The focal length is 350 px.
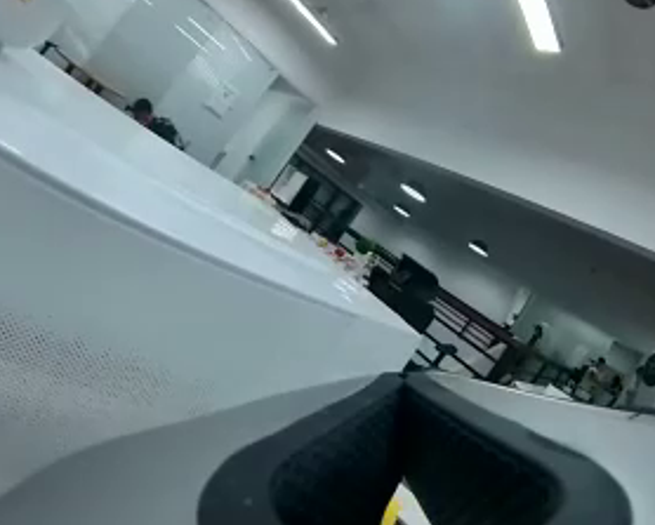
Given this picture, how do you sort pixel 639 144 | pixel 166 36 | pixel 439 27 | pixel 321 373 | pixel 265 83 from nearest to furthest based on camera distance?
pixel 321 373, pixel 639 144, pixel 439 27, pixel 166 36, pixel 265 83

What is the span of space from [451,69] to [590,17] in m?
1.986

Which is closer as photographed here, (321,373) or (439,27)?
(321,373)

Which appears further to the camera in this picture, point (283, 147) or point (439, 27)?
point (283, 147)

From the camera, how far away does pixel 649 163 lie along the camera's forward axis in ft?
7.155

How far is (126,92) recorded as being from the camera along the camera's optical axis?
163.50 inches

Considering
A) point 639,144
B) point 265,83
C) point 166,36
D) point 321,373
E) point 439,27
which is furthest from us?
point 265,83

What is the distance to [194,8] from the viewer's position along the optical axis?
4058mm

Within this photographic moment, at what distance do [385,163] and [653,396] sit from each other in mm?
5387

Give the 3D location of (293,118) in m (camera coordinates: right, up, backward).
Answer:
(-0.597, 2.254, -5.380)

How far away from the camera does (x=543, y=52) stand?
8.998 feet

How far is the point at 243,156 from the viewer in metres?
5.367

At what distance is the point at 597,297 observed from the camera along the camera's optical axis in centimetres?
406.1

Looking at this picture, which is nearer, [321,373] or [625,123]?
[321,373]

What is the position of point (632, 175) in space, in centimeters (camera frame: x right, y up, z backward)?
(259.3, 67.4, -228.1)

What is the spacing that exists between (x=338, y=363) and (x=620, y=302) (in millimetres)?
5445

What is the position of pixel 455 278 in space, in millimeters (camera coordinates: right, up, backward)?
(1873, -279, -5032)

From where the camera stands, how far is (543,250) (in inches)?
173.62

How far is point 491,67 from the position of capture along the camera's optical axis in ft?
11.248

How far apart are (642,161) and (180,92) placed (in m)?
5.495

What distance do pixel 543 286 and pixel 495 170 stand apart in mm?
2196

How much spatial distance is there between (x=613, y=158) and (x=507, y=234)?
2308mm

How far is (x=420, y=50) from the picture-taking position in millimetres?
4184
